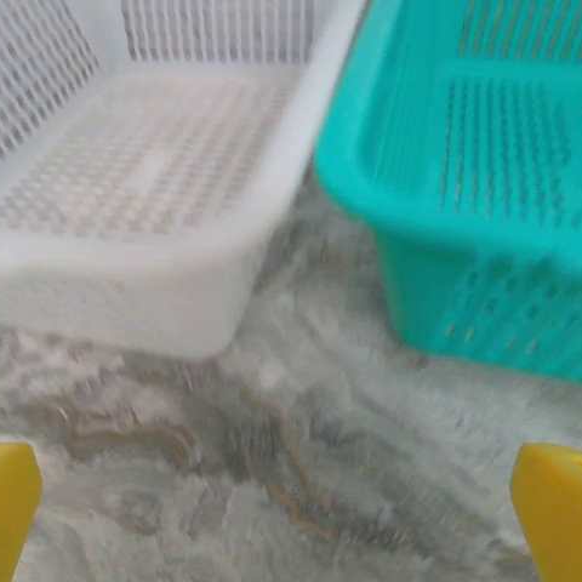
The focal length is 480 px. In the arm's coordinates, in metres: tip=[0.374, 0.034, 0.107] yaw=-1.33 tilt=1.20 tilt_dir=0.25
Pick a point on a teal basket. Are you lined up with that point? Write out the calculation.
Teal basket: at (485, 136)
Spot straight below the gripper: (285, 578)
Error right in the picture ≈ 0.141 m
Error up in the picture ≈ 0.255 m
Picture right, in the arm's axes = (cos(yaw), sin(yaw)) = (cos(-1.33), sin(-1.33)) = (0.238, -0.971)
Picture up, in the arm's axes = (-sin(yaw), cos(yaw)) = (0.971, 0.238)
Move = error right * picture right + error up * picture up = 0.141 * (0.238, -0.971) + 0.255 * (0.971, 0.238) = (0.281, -0.076) m
Target = tip + move = (0.374, 0.034) + (0.281, -0.076) = (0.655, -0.042) m
Distance to move = sqrt(0.281^2 + (-0.076)^2) = 0.291 m
Lined up (within 0.02 m)? 0.291 >= 0.02, so no
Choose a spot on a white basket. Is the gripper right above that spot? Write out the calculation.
White basket: at (89, 164)
Spot straight below the gripper: (285, 578)
Error right in the picture ≈ -0.130 m
Error up in the picture ≈ 0.250 m
Picture right, in the arm's axes = (cos(yaw), sin(yaw)) = (cos(-1.33), sin(-1.33)) = (0.238, -0.971)
Picture up, in the arm's axes = (-sin(yaw), cos(yaw)) = (0.971, 0.238)
Move = error right * picture right + error up * picture up = -0.130 * (0.238, -0.971) + 0.250 * (0.971, 0.238) = (0.212, 0.186) m
Target = tip + move = (0.374, 0.034) + (0.212, 0.186) = (0.586, 0.220) m
Distance to move = sqrt(0.212^2 + 0.186^2) = 0.282 m
Lined up (within 0.02 m)? 0.282 >= 0.02, so no
